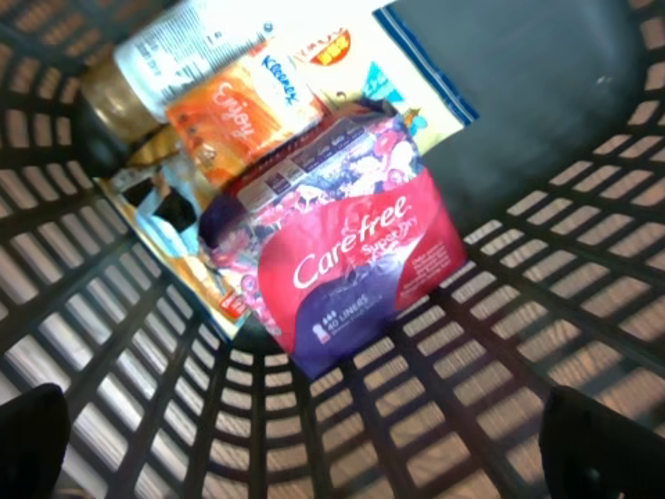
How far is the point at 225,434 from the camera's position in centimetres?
24.0

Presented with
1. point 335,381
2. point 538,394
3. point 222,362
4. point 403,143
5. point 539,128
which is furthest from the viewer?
point 539,128

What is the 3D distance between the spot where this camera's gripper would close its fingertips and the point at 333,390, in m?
0.179

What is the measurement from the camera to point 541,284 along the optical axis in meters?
0.249

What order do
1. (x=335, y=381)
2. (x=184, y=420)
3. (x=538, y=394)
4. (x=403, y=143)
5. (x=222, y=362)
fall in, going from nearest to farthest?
(x=538, y=394)
(x=184, y=420)
(x=403, y=143)
(x=335, y=381)
(x=222, y=362)

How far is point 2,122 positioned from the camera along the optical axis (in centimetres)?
20.2

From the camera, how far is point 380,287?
0.271m

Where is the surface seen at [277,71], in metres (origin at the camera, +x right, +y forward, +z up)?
(-0.030, 0.242, 0.096)

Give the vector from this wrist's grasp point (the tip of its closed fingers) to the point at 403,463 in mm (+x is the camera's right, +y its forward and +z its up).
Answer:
(40, 106, -61)

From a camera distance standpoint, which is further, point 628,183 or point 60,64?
point 628,183

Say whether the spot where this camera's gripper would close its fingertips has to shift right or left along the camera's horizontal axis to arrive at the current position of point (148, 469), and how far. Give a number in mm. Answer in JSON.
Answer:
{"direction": "left", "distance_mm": 66}

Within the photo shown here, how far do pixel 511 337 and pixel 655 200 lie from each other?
0.374 ft

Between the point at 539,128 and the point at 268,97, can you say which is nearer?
the point at 268,97

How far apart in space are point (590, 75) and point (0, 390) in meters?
0.396

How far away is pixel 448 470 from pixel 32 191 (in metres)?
0.232

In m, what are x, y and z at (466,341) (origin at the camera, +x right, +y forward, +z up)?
(0.070, 0.244, -0.049)

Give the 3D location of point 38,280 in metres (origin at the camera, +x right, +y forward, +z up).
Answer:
(-0.127, 0.183, -0.013)

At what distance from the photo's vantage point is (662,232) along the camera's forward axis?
0.765ft

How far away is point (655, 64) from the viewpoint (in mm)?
317

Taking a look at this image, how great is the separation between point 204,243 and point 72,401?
0.099 metres

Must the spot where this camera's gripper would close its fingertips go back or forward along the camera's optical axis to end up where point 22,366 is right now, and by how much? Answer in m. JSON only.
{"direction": "forward", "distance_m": 0.058}

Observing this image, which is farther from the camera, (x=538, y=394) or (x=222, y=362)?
(x=222, y=362)

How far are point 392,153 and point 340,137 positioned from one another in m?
0.029

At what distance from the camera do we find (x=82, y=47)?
231 mm

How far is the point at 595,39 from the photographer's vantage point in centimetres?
33.3

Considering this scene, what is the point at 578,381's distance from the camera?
0.190m

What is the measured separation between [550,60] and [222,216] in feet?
0.864
